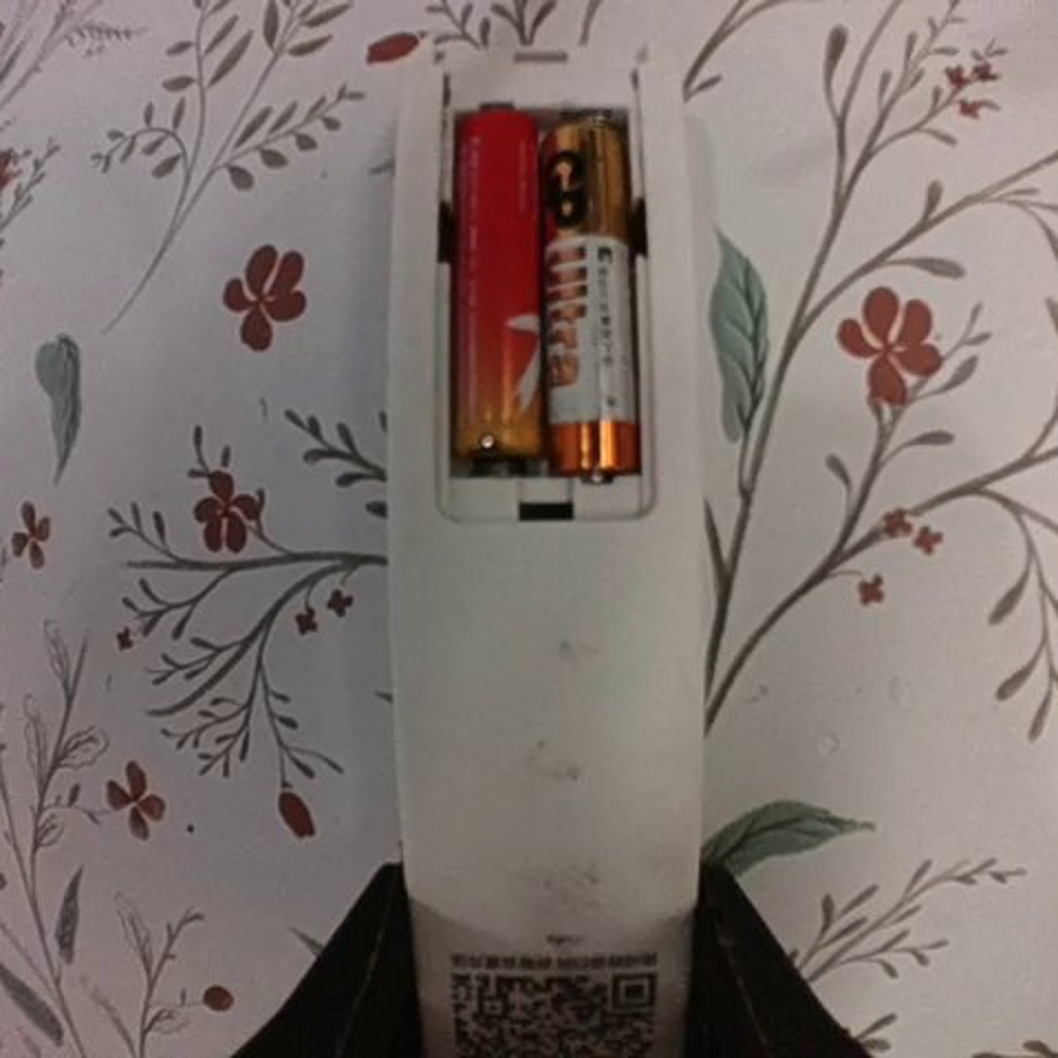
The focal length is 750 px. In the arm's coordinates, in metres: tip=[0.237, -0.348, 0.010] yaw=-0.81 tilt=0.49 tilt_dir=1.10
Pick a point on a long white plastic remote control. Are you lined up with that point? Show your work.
Long white plastic remote control: at (547, 726)
Where the gripper would land: (553, 898)
Offset right in the picture ≈ 0.002 m
Offset up in the picture ≈ 0.028 m
Picture right, in the arm's axes = (cos(yaw), sin(yaw)) = (cos(-0.81), sin(-0.81)) = (0.689, -0.724)
Picture up, in the arm's axes = (-sin(yaw), cos(yaw)) = (0.724, 0.689)
Move = offset right × picture right + offset up × picture up = 0.002 × (0.689, -0.724) + 0.028 × (0.724, 0.689) = (0.022, 0.018) m
Goal = tip + move = (0.237, -0.348) + (0.022, 0.018) = (0.259, -0.330) m
Length of the move = √(0.022² + 0.018²) = 0.028 m
Lined up (within 0.02 m)? 0.028 ≥ 0.02, so no
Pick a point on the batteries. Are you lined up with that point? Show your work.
Batteries: at (541, 296)
Where the gripper would land: (553, 898)
Offset right in the picture ≈ 0.001 m
Offset up in the picture ≈ 0.076 m
Picture right, in the arm's axes = (cos(yaw), sin(yaw)) = (cos(-0.81), sin(-0.81)) = (0.689, -0.724)
Picture up, in the arm's axes = (-sin(yaw), cos(yaw)) = (0.724, 0.689)
Move = offset right × picture right + offset up × picture up = 0.001 × (0.689, -0.724) + 0.076 × (0.724, 0.689) = (0.056, 0.052) m
Goal = tip + move = (0.237, -0.348) + (0.056, 0.052) = (0.293, -0.296) m
Length of the move = √(0.056² + 0.052²) = 0.076 m
Lined up (within 0.02 m)? 0.076 ≥ 0.02, so no
